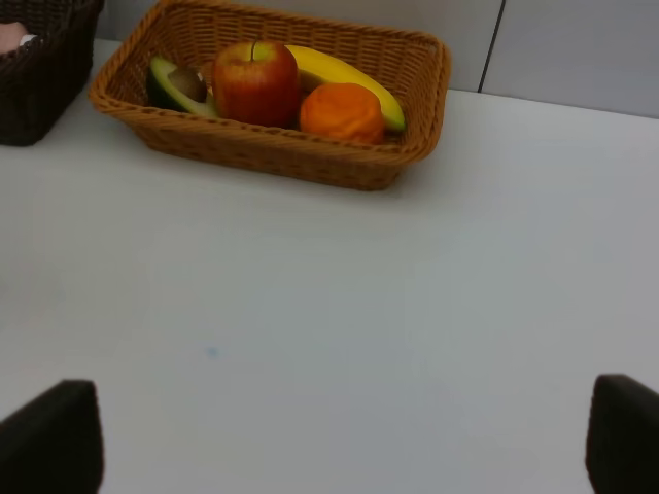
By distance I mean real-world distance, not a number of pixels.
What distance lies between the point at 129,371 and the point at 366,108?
28.3cm

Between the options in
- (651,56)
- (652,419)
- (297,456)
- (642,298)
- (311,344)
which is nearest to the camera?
(652,419)

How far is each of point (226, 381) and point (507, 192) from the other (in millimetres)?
310

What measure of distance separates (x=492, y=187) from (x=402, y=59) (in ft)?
0.525

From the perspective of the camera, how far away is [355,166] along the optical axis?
1.708 feet

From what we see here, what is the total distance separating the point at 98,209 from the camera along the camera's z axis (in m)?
0.527

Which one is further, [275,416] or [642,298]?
[642,298]

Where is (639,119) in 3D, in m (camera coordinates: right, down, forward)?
(0.329, -0.139, 0.660)

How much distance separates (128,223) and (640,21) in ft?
1.650

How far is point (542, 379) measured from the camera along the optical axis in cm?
43.7

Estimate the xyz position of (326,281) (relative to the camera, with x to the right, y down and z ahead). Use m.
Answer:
(0.000, 0.024, 0.487)

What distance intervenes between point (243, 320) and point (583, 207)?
1.061ft

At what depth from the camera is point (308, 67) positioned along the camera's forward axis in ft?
1.937

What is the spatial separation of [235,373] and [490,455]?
17.6cm

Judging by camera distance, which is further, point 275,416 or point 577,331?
point 577,331

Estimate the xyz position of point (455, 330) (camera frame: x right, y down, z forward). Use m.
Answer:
(0.095, 0.059, 0.462)

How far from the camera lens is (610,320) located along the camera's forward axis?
0.476 metres

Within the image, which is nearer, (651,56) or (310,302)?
(310,302)

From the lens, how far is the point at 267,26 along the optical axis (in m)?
0.622

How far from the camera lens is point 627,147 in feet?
2.053

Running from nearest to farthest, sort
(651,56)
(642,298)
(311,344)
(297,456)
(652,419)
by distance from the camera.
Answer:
(652,419), (297,456), (311,344), (642,298), (651,56)

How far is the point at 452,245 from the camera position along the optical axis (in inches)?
20.54

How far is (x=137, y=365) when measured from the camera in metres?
0.427
